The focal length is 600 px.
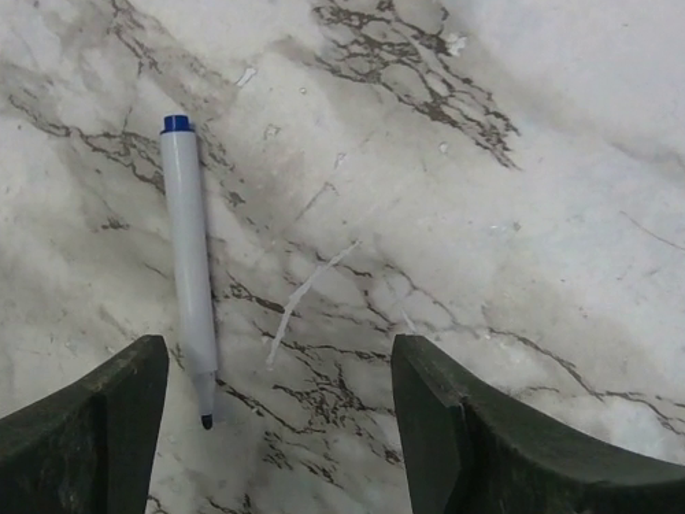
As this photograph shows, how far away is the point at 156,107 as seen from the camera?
16.8cm

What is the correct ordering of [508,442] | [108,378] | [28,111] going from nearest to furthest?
[508,442] < [108,378] < [28,111]

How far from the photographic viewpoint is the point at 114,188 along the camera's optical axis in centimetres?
16.8

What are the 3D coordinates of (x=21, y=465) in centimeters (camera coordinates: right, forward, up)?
(-4.0, 7.0, -2.6)

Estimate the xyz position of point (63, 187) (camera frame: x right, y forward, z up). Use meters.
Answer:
(-0.081, 0.168, 0.020)

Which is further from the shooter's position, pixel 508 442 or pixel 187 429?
pixel 187 429

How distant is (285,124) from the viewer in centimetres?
16.8

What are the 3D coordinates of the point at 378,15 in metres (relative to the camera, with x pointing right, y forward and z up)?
(0.010, 0.169, 0.067)

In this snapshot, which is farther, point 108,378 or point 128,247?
point 128,247

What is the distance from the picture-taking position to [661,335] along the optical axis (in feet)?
0.557

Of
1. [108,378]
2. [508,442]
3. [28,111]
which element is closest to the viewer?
[508,442]

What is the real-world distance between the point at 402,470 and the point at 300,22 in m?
0.130

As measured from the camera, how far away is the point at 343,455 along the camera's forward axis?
169 mm

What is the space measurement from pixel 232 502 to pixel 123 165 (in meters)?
0.102

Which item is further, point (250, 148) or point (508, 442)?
point (250, 148)

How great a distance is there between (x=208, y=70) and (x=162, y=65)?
0.044ft

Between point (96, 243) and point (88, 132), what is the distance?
0.105 ft

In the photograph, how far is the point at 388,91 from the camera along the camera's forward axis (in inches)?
6.64

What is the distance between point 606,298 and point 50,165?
16.3 cm

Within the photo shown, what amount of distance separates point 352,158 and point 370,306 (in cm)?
4.2

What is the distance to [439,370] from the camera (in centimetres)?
11.6

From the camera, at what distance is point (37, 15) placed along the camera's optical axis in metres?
0.167

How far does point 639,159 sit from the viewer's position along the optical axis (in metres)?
0.170
